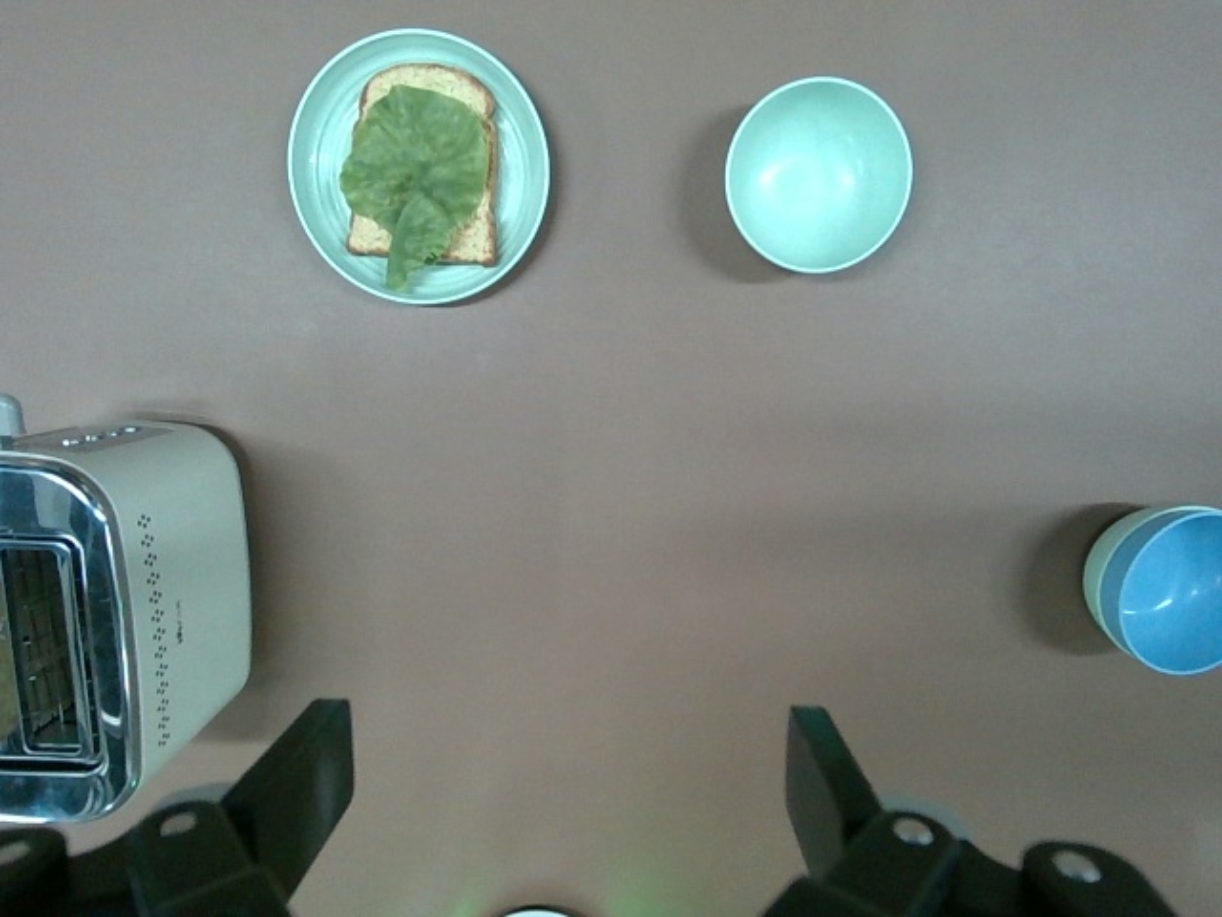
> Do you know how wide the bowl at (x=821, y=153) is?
around 0.135 m
